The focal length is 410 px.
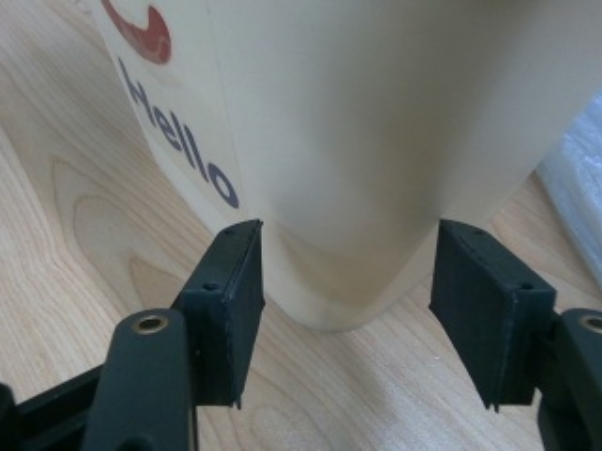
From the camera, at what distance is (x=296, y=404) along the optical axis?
0.14m

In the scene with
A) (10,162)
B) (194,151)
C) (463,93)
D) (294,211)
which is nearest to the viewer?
(463,93)

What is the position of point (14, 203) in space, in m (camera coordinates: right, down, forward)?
(-0.123, -0.009, 0.179)

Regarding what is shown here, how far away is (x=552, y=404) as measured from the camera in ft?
0.22

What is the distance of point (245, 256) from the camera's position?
8.4 cm

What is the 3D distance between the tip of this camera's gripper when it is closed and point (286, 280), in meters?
0.03

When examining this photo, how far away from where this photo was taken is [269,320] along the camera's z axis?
15.2 cm

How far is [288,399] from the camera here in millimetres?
136

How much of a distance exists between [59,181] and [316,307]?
132 mm

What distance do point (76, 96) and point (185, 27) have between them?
0.17 metres

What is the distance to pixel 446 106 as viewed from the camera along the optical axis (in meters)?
0.07

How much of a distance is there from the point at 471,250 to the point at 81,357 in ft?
0.43

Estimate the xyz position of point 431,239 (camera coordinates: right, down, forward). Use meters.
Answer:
(0.035, 0.004, 0.107)

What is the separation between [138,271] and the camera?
0.531 ft

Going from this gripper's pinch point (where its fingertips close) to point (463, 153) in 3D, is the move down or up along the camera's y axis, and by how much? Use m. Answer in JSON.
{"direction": "up", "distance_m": 0.021}

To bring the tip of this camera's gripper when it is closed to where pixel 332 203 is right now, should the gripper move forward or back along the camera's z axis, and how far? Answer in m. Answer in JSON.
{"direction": "back", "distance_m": 0.029}

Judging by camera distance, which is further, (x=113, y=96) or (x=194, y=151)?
(x=113, y=96)

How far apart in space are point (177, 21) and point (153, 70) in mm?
35

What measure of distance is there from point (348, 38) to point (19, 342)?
15.2cm

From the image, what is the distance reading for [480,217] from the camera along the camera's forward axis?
0.15m

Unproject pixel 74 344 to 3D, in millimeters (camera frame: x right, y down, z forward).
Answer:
(-79, 42, 144)

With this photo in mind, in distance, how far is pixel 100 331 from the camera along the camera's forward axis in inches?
5.81

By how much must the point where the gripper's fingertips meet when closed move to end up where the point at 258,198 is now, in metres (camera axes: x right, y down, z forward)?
(-0.023, -0.013, -0.013)

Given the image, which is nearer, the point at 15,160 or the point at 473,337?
the point at 473,337

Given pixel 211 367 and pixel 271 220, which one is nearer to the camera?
pixel 211 367

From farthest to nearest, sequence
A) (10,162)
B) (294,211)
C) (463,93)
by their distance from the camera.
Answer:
(10,162), (294,211), (463,93)
